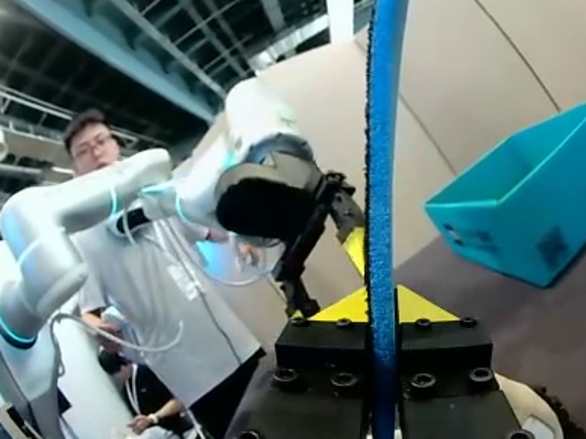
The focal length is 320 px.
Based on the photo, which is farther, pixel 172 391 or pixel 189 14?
pixel 189 14

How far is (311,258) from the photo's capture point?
1759mm

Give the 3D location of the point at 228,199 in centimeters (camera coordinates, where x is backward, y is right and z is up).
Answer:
(-28.2, -5.8, 1.6)

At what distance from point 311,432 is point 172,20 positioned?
19.521ft

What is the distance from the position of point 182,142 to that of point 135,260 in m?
7.025

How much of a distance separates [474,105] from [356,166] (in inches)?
32.66

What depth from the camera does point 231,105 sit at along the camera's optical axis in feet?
1.461

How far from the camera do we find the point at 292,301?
30.2cm

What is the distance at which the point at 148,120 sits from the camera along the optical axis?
21.144 ft

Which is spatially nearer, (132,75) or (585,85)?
(585,85)

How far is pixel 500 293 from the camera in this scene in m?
0.390

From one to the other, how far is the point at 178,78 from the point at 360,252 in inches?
266.93

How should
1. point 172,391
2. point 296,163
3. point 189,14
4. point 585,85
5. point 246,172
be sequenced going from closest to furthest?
1. point 246,172
2. point 296,163
3. point 172,391
4. point 585,85
5. point 189,14

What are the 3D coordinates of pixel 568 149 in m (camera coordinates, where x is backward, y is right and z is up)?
(-0.293, 0.351, 0.081)

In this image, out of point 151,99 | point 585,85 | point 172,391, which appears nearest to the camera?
point 172,391

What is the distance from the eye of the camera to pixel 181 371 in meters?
0.791

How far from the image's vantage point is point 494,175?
63.9 centimetres

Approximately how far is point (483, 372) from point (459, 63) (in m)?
2.015

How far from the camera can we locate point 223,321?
95.6 cm

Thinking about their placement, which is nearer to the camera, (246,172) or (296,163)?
(246,172)

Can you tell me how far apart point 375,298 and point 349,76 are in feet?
6.296

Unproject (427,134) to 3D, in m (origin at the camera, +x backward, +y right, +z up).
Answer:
(-1.787, 0.816, 0.520)

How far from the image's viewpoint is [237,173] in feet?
0.922
